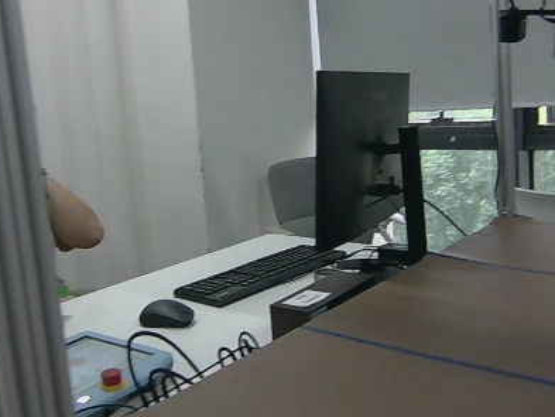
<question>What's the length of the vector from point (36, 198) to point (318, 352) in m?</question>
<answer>0.412 m</answer>
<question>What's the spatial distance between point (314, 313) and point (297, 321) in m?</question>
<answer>0.031 m</answer>
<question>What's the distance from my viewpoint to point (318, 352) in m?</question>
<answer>0.795 m</answer>
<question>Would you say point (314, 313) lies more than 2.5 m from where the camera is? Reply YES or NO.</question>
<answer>NO</answer>
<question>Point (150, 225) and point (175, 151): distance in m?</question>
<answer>0.338 m</answer>
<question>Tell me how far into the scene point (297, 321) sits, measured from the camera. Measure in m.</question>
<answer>1.051 m</answer>
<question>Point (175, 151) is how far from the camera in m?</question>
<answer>2.487 m</answer>
